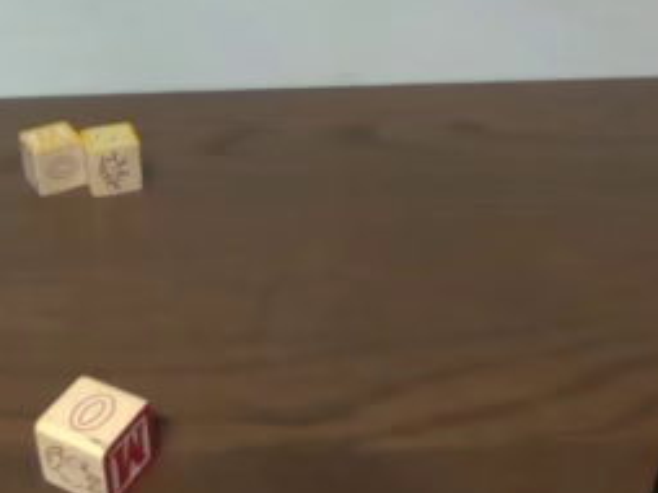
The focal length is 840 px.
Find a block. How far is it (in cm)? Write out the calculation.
Position in the image: (97, 429)
Opposite edges: (43, 416), (148, 465)
Size in the image = √((148 − 43)² + (465 − 416)²) = 116 px
Actual size ≈ 4.3 cm
Depth = focal length × actual size / size in the image = 840 × 4.3 / 116 = 31.1 cm
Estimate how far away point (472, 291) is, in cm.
39.5
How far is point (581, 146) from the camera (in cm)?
51.6
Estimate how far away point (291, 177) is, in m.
0.493
